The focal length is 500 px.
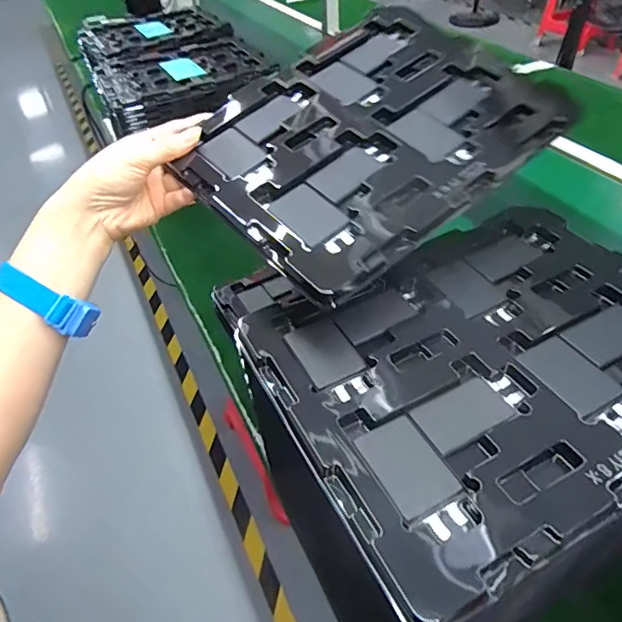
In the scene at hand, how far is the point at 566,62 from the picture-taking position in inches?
49.70

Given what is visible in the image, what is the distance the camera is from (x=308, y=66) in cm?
44.3

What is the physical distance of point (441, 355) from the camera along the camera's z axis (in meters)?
0.320

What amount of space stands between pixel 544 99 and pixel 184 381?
1.341m

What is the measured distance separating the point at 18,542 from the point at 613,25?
1643mm

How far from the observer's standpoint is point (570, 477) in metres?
0.254

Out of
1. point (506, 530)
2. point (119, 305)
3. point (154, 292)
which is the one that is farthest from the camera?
point (154, 292)

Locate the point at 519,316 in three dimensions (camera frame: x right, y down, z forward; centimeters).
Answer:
(14.2, 0.3, 34.0)

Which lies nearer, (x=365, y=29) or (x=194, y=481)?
(x=365, y=29)

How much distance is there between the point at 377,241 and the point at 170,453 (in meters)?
1.181

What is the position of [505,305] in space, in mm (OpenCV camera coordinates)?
(137, -4, 352)

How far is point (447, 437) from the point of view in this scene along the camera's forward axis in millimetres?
281

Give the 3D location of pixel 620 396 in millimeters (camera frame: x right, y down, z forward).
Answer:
(181, 50, 292)

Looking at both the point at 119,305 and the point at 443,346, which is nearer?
the point at 443,346

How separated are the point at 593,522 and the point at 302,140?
0.314m

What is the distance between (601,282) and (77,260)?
38.5 centimetres

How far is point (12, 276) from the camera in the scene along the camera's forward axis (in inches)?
14.10

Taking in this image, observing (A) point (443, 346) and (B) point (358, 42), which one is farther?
(B) point (358, 42)

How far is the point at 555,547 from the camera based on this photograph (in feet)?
0.767

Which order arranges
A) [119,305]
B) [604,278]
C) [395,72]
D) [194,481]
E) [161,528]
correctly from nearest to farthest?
[604,278] < [395,72] < [161,528] < [194,481] < [119,305]

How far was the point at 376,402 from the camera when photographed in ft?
0.967

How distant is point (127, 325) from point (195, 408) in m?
0.332

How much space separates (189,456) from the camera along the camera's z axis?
1357 mm
